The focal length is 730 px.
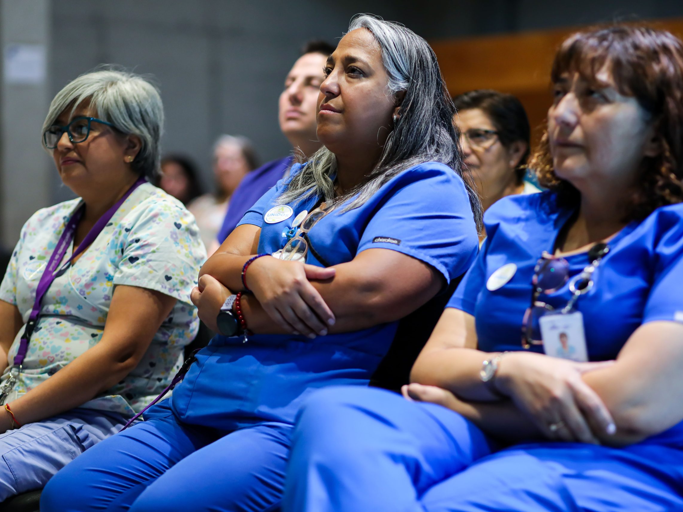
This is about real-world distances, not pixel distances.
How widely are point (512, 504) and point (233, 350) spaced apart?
78cm

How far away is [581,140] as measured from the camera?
1.32 meters

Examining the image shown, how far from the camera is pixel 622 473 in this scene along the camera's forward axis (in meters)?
1.18

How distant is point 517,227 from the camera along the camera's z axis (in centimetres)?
148

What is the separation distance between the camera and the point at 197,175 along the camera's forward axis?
659cm

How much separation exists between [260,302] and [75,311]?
730 millimetres

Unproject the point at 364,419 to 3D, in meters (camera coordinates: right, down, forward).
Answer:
(0.04, 0.27, 1.19)

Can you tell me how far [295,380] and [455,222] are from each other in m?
0.50

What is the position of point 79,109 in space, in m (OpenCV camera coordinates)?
(-0.78, -0.43, 2.19)

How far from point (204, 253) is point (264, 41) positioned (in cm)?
534

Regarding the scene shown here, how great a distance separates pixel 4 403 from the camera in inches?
81.7

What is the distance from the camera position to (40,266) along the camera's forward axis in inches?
86.8

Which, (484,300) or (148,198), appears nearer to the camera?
(484,300)

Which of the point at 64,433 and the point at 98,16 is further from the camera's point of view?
the point at 98,16

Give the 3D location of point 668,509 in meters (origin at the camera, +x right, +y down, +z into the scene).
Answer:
(0.53, 0.41, 1.18)

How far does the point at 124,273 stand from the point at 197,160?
510 cm

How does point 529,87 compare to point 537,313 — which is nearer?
point 537,313

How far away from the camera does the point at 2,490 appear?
5.79 ft

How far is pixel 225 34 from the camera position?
6888 millimetres

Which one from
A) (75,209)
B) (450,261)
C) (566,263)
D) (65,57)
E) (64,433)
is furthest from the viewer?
(65,57)

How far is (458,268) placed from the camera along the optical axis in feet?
5.40

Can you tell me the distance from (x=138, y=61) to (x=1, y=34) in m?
1.45

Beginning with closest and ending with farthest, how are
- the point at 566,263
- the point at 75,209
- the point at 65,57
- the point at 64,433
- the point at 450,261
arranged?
1. the point at 566,263
2. the point at 450,261
3. the point at 64,433
4. the point at 75,209
5. the point at 65,57
